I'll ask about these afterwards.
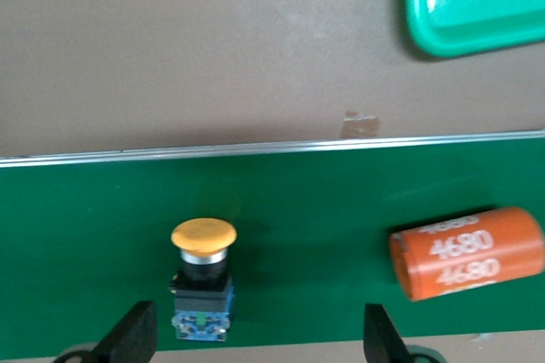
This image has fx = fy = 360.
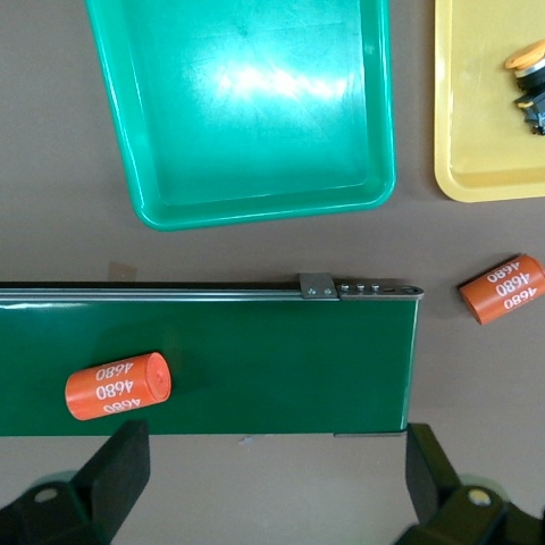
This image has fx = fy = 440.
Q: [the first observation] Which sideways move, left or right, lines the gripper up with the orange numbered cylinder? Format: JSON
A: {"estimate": "right"}
